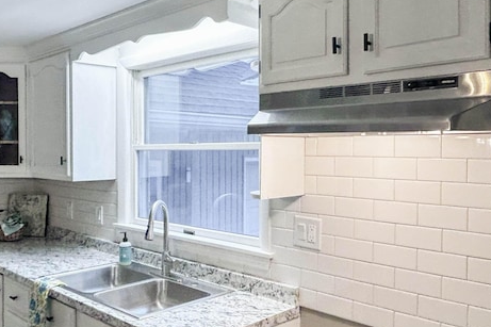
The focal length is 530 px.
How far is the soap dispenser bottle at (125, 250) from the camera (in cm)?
288.9
